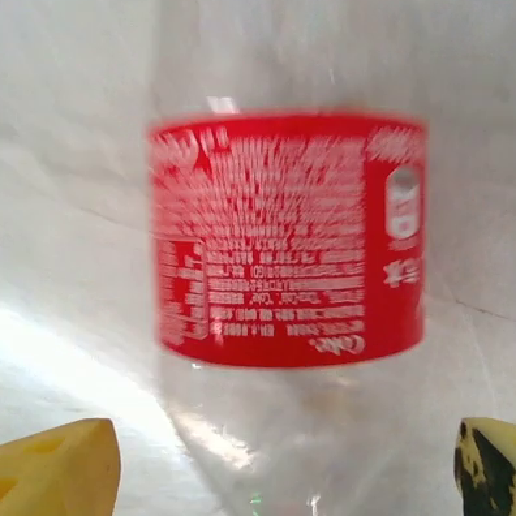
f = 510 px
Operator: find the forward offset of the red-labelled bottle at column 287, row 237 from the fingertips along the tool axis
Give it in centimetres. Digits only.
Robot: 1.3
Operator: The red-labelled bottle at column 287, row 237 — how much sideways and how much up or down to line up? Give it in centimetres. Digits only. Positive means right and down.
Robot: (0.0, -3.6)
